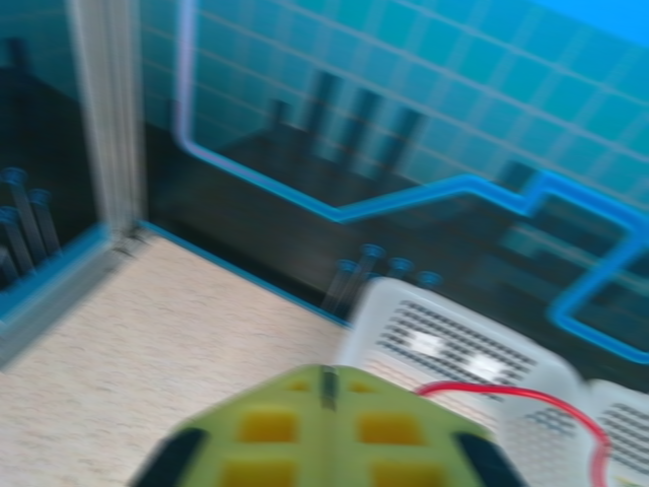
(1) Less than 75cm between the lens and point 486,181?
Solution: yes
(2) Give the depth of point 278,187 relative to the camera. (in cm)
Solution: 46.2cm
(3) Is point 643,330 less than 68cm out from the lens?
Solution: yes
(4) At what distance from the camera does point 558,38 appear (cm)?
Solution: 29.2cm
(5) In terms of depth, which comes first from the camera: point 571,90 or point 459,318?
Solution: point 571,90
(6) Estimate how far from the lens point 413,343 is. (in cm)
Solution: 49.3cm
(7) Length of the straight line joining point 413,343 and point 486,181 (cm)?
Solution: 22.3cm
